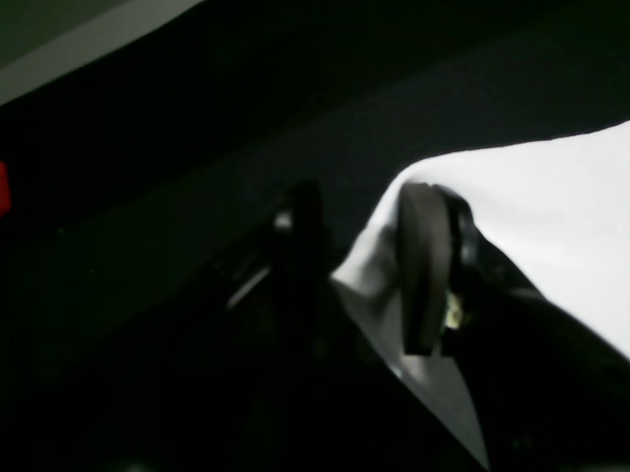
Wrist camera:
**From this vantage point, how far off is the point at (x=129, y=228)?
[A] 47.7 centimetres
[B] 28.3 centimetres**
[B]

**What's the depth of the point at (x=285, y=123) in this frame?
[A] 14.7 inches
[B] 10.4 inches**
[B]

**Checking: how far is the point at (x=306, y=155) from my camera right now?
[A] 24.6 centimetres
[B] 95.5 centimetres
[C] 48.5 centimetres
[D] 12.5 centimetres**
[A]

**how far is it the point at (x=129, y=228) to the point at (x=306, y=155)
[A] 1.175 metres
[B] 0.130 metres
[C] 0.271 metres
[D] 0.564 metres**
[B]

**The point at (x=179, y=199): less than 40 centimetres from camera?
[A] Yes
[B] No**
[A]

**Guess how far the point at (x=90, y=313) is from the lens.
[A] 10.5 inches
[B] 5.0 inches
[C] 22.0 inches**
[A]

